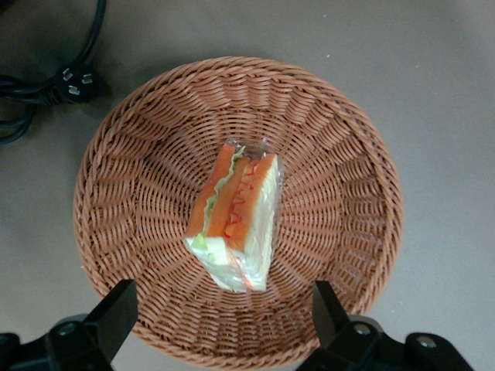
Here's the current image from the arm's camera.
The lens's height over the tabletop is 0.31 m.
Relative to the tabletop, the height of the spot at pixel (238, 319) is 0.02 m.
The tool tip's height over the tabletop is 0.16 m.
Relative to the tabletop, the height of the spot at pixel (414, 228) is 0.00 m.
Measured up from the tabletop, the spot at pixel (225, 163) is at 0.05 m.
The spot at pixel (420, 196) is 0.00 m above the tabletop.
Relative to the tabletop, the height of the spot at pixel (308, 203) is 0.02 m.
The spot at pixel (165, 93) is 0.05 m above the tabletop.
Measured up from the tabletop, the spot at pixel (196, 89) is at 0.04 m.
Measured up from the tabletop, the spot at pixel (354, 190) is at 0.03 m.
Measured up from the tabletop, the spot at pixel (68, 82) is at 0.03 m.
